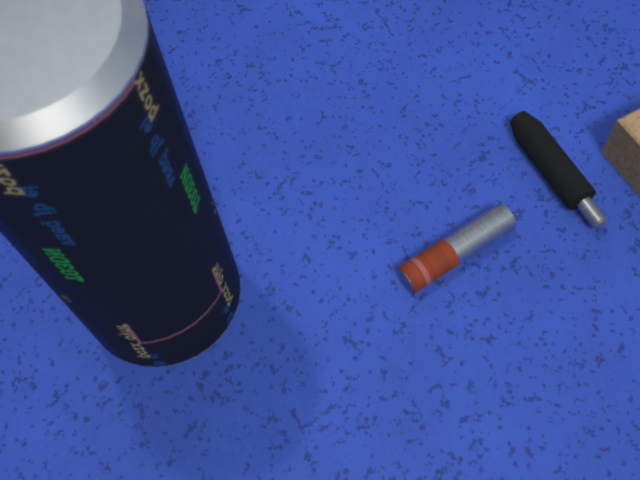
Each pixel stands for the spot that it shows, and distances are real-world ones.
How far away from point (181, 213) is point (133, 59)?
0.167 feet

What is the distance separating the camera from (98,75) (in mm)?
146

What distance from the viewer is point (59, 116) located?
143 millimetres

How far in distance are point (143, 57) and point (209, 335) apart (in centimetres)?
11.8

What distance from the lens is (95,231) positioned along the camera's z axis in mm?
173

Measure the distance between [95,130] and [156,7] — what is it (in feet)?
0.667

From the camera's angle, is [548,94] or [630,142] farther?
[548,94]

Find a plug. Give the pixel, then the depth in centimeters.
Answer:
[556,167], 27.4 centimeters

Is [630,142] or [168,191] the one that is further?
[630,142]

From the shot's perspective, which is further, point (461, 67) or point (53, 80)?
point (461, 67)

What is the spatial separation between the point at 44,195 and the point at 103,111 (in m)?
0.024

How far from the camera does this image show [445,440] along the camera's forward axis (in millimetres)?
243

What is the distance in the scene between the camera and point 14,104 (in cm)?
14.3

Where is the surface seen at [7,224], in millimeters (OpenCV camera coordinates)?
(-69, -3, 171)

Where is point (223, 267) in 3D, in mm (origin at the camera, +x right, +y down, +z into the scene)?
(-29, 8, 236)

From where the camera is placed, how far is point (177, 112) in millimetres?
179

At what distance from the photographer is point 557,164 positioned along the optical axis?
27.4cm

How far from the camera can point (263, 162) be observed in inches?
11.58
